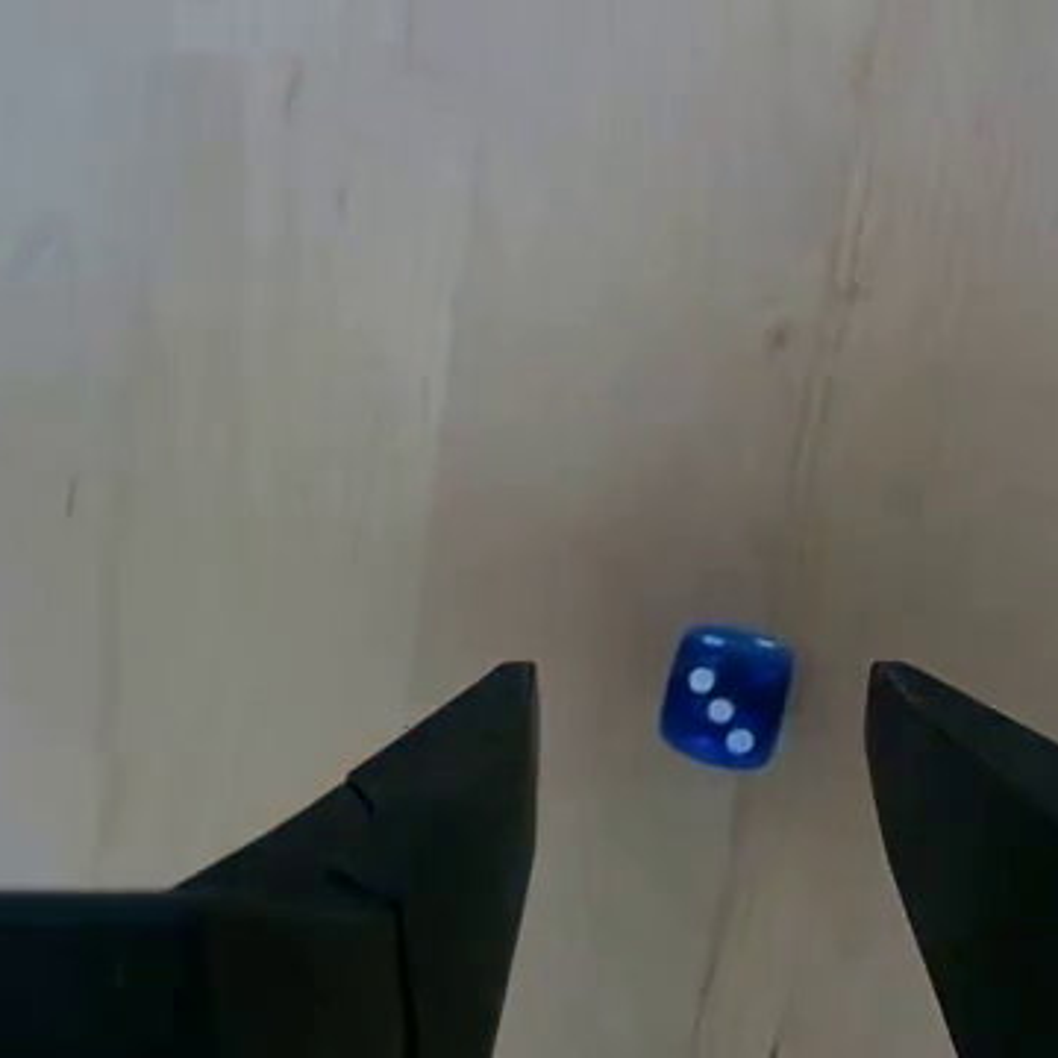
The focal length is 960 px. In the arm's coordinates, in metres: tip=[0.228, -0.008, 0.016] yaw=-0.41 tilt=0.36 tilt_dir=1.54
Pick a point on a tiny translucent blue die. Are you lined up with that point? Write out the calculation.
Tiny translucent blue die: at (727, 697)
Where the gripper would land: (699, 688)
Error right in the picture ≈ 0.004 m
Error up in the picture ≈ -0.002 m
Picture right, in the arm's axes = (cos(yaw), sin(yaw)) = (cos(-0.41), sin(-0.41)) = (0.917, -0.399)
Picture up, in the arm's axes = (-sin(yaw), cos(yaw)) = (0.399, 0.917)
Move = error right * picture right + error up * picture up = 0.004 * (0.917, -0.399) + (-0.002) * (0.399, 0.917) = (0.003, -0.003) m
New position = tip + move = (0.228, -0.008) + (0.003, -0.003) = (0.231, -0.011) m
Length of the move = sqrt(0.003^2 + (-0.003)^2) = 0.004 m
Lined up (within 0.02 m)? 0.004 < 0.02, so yes
